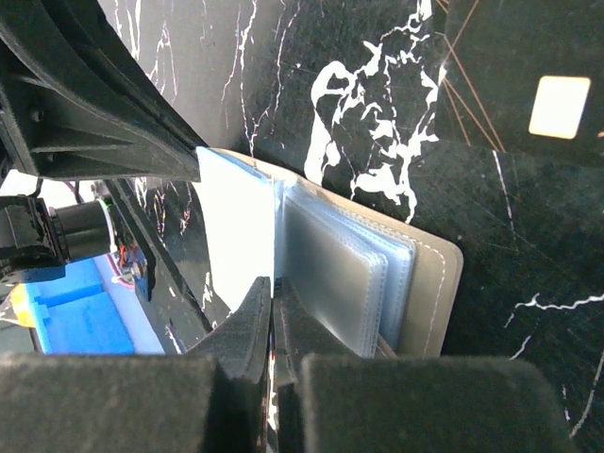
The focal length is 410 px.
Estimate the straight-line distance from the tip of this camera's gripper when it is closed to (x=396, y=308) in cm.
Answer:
4.4

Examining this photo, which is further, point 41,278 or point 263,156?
point 41,278

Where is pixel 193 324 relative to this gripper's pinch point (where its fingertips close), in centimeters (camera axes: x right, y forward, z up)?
(-8.3, 19.9, -6.4)

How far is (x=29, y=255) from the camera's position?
0.368 metres

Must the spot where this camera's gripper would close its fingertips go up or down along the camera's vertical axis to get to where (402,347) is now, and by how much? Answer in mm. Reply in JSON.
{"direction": "down", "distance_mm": 21}

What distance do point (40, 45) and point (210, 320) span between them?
21.1cm

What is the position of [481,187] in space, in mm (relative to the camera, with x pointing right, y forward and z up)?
(46, 109, 10)

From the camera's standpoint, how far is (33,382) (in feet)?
0.103

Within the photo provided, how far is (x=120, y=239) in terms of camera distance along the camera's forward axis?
1.445 feet

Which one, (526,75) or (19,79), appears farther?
(19,79)

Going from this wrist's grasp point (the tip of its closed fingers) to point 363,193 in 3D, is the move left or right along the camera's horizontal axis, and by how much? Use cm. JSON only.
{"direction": "right", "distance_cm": 3.2}

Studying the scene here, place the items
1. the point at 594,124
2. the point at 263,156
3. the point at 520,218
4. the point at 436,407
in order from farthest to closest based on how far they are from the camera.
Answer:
the point at 263,156 → the point at 520,218 → the point at 594,124 → the point at 436,407

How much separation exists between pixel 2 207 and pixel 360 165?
0.378 m

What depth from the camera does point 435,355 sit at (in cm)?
13.0

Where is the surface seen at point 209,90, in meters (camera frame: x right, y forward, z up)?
(-0.049, 0.213, 0.072)

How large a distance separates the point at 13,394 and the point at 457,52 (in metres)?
0.101

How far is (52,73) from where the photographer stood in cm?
13.8

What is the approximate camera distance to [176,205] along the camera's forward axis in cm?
29.7

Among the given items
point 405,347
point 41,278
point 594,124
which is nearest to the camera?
point 594,124

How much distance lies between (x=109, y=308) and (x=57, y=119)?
0.540m

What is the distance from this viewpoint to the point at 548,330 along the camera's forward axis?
0.104 metres

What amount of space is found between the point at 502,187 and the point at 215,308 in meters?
0.220

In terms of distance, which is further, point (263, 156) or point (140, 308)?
point (140, 308)

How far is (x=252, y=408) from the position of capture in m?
0.049

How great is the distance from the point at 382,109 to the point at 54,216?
40.3cm

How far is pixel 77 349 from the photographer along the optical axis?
56.6cm

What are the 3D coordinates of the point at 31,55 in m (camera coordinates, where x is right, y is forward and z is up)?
(-0.089, 0.129, 0.057)
